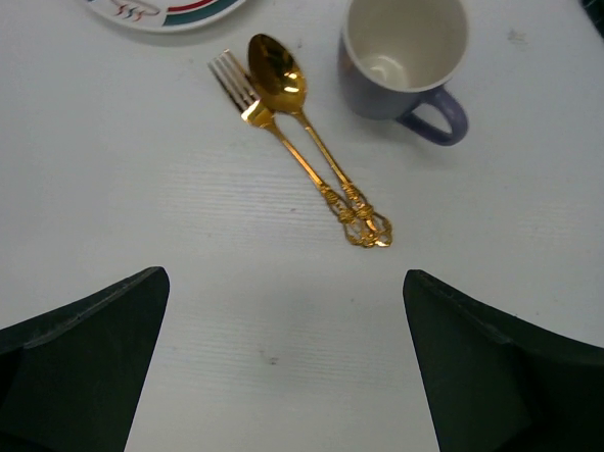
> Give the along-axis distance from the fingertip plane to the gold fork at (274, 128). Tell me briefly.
Close to 8.0 inches.
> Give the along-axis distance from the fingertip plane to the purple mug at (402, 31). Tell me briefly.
Close to 8.6 inches.
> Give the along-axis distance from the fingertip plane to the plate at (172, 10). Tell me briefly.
Close to 11.2 inches.
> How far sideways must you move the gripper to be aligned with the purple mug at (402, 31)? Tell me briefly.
About 3.1 inches right, I think.
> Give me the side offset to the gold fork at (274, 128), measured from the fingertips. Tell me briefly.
Roughly 0.7 inches left.
